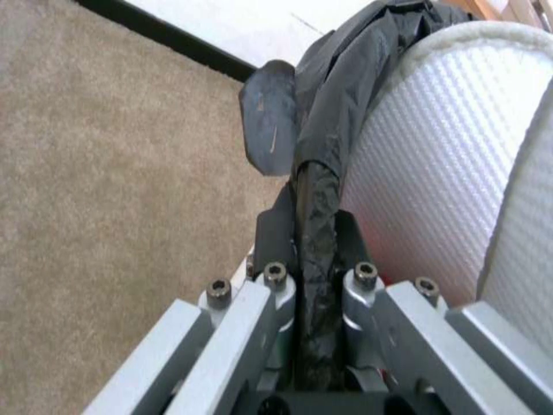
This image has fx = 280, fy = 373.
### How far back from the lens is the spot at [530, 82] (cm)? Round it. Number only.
11

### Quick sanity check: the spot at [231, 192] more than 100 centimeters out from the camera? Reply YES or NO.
NO

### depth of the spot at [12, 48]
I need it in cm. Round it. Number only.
55

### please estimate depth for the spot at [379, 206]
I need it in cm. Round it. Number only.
16

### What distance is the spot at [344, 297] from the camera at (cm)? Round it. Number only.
9

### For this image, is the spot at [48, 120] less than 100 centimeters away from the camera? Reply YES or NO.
YES

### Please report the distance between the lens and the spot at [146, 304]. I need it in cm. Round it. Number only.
48

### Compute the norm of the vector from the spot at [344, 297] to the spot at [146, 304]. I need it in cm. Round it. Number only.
47

